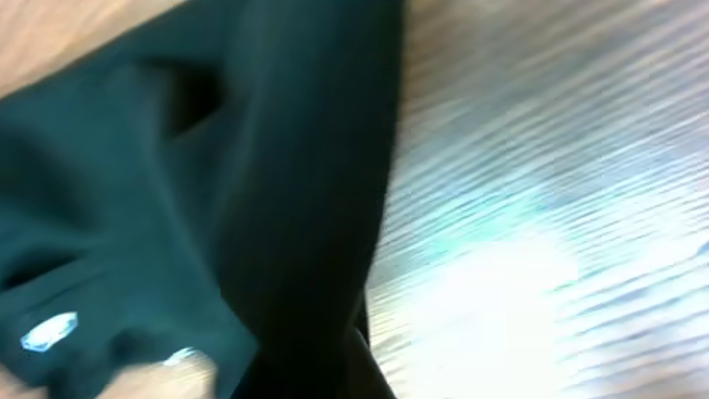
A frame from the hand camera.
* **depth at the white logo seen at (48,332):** 27.3 centimetres
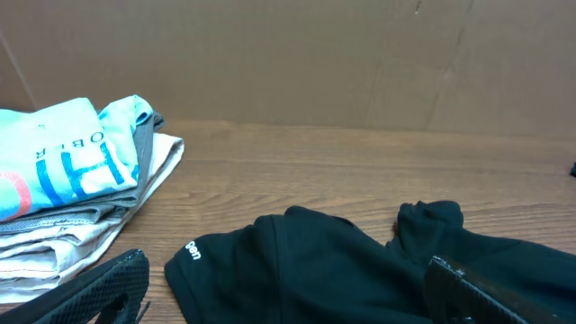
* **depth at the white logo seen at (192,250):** 27.5 centimetres
